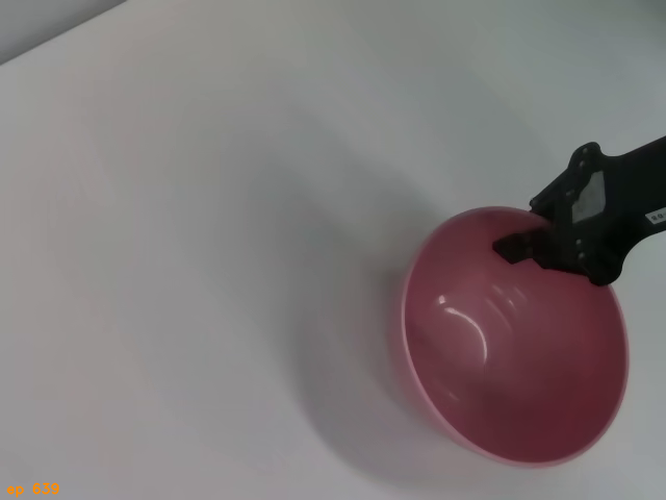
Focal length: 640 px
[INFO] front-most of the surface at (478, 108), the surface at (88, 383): the surface at (88, 383)
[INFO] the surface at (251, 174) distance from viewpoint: 18 inches
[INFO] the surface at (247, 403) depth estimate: 16 inches
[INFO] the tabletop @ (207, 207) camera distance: 17 inches
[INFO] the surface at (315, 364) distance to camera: 17 inches
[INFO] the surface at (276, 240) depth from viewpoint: 17 inches
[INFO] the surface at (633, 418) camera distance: 19 inches
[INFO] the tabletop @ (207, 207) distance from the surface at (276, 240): 2 inches
